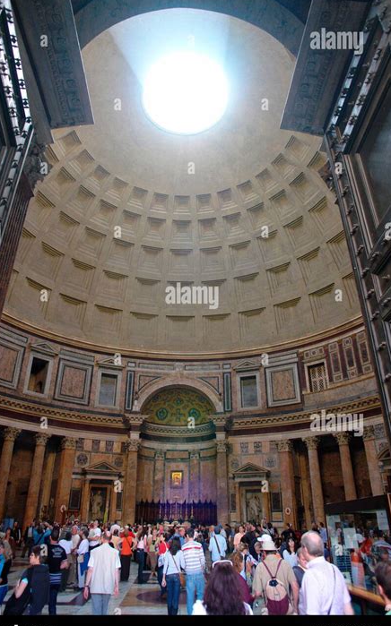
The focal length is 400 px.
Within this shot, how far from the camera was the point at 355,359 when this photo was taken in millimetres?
23704

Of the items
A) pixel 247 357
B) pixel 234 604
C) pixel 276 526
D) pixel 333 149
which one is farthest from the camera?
pixel 247 357

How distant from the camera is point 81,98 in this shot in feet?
35.6

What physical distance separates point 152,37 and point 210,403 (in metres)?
23.2

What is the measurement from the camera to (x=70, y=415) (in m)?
24.7

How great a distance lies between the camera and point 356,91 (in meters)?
9.57

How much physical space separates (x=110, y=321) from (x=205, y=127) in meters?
14.7

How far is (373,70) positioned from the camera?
28.1ft

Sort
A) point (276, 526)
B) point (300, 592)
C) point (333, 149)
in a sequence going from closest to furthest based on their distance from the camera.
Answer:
point (300, 592), point (333, 149), point (276, 526)

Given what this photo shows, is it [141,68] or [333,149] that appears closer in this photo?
[333,149]

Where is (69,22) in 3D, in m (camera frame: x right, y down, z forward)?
(-2.94, -6.78, 9.47)

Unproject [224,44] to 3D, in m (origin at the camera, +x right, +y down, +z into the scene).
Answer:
(1.68, -15.50, 23.46)

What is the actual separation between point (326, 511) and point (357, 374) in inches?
636

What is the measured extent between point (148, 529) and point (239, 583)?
51.8ft

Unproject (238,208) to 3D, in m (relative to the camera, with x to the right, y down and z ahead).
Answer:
(3.04, -7.48, 28.89)

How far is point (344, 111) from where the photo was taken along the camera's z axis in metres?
10.2

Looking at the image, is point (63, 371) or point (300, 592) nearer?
point (300, 592)

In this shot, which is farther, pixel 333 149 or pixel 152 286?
pixel 152 286

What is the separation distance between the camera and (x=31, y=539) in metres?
17.1

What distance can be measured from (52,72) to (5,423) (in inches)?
712

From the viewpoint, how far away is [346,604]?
3.77m

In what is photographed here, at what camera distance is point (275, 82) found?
23.7 metres

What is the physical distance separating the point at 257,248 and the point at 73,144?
14025 mm
